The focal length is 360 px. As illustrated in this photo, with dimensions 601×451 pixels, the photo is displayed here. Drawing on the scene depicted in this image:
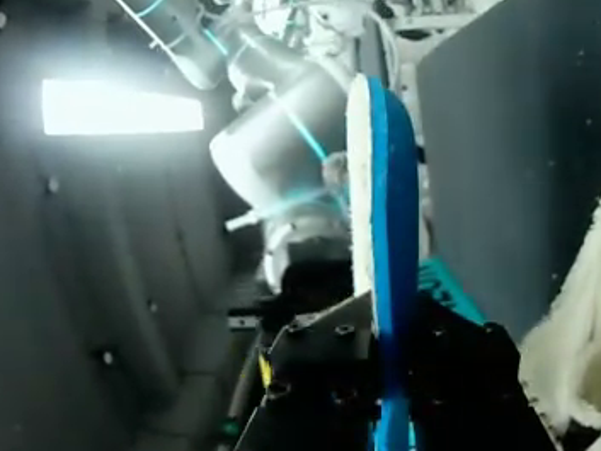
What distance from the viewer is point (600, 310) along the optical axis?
0.449 ft

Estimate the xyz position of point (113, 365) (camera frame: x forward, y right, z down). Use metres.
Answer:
(2.876, -1.817, 1.335)

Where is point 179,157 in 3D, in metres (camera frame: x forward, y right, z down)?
(4.311, -1.549, -0.784)

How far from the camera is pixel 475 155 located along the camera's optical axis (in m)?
0.399

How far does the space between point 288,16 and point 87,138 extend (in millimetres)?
2092

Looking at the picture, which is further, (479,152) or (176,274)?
(176,274)

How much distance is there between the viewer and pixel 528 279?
0.304m

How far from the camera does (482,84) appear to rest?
332 millimetres

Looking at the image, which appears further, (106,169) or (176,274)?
(176,274)

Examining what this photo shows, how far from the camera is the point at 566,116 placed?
193 millimetres

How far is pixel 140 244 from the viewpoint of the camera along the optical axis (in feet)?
11.657

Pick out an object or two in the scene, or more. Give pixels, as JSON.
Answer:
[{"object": "insole", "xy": [377, 244]}]

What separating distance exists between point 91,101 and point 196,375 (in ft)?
10.499

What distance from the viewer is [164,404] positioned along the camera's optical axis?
335.9cm

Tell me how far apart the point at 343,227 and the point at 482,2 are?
1.916 meters

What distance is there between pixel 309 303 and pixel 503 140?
25.0cm

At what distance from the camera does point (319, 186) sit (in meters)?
0.381

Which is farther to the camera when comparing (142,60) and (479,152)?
(142,60)
